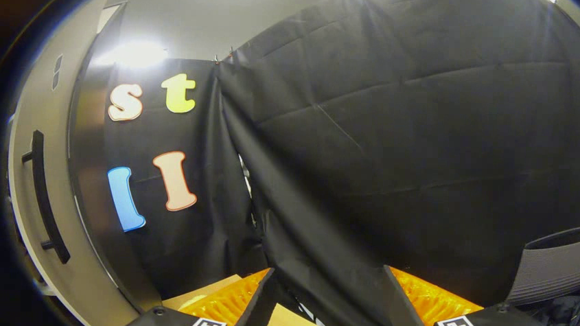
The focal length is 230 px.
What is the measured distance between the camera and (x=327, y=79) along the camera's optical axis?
725 millimetres

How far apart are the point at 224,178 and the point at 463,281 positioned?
1.194 metres

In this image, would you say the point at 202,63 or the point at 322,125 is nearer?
the point at 322,125

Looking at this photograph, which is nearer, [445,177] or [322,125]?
[445,177]

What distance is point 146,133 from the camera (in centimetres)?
93.6

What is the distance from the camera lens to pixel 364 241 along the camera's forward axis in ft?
2.270

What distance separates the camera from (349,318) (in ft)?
2.291

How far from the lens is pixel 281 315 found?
0.525 metres

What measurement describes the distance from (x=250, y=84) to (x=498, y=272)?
136.1 cm

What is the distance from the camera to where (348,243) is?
727 millimetres

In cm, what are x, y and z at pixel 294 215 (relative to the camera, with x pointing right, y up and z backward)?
(1.3, -24.4, -88.3)

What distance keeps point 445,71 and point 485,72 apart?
12.4 cm

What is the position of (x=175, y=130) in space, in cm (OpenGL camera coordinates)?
(-62.9, 20.5, -106.7)

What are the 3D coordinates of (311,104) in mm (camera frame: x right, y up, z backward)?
(74, 244, -777)

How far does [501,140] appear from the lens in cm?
36.4

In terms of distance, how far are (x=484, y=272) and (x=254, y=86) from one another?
1.271 m

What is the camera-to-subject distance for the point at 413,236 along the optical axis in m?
0.558

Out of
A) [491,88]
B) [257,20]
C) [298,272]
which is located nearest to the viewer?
[491,88]

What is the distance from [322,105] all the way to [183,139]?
78.4 cm

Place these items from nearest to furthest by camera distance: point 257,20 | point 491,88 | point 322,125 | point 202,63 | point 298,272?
point 491,88, point 322,125, point 298,272, point 257,20, point 202,63

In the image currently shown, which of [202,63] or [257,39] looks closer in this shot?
[257,39]

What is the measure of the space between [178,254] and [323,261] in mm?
715

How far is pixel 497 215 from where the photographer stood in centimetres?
37.4
